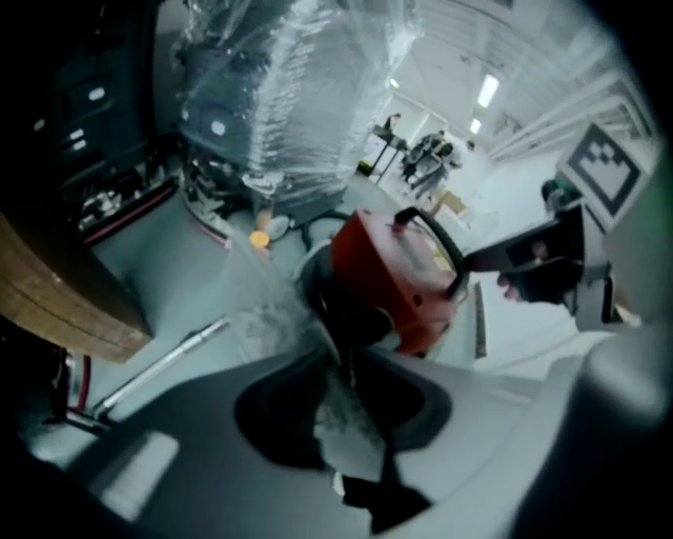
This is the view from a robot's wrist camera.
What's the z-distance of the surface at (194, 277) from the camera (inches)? Approximately 16.4 in.
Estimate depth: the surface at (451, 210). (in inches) The surface at (451, 210) sits about 105.5 in away.
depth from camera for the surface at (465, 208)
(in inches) About 99.2 in.
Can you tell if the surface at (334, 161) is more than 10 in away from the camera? yes
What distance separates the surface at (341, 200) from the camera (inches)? Maybe 36.0 in.
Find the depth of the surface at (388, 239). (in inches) About 6.7 in from the camera.
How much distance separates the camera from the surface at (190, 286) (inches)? The surface at (190, 286) sits about 15.7 in away.
